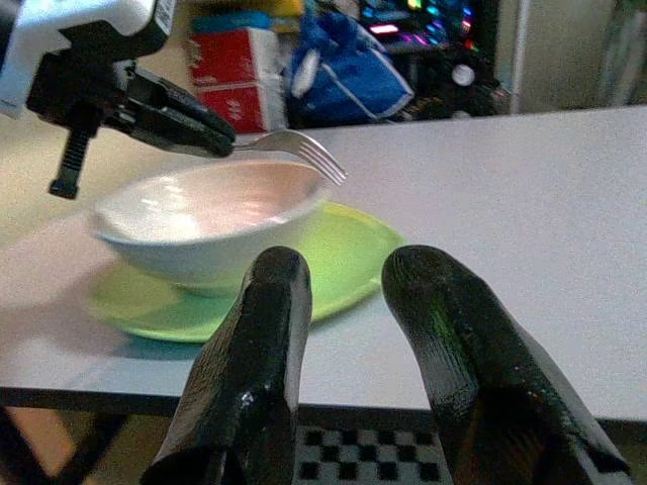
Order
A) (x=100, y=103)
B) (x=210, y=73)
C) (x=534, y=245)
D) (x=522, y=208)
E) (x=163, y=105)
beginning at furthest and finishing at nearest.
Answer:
1. (x=210, y=73)
2. (x=522, y=208)
3. (x=534, y=245)
4. (x=163, y=105)
5. (x=100, y=103)

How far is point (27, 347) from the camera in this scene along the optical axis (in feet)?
0.872

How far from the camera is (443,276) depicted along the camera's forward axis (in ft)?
0.268

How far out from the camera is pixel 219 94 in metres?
0.888

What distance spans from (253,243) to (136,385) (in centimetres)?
9.9

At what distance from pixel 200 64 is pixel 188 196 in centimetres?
66.2

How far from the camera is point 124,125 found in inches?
9.48

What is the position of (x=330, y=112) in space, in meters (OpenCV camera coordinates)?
(0.015, -0.282, 0.915)

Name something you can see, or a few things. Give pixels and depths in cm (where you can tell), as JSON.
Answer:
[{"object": "fork", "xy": [294, 147]}, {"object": "bowl", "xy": [211, 217], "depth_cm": 32.9}]

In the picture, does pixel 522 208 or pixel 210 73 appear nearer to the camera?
pixel 522 208

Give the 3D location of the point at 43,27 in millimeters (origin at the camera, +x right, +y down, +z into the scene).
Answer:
(-103, -78, 153)

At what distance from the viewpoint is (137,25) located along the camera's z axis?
161 mm

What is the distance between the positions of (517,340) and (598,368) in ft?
0.560

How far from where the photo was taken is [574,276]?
10.40 inches

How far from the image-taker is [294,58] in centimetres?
90.2

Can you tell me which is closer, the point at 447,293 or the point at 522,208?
the point at 447,293

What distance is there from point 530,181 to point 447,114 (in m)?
0.691

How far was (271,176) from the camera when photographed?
335 mm
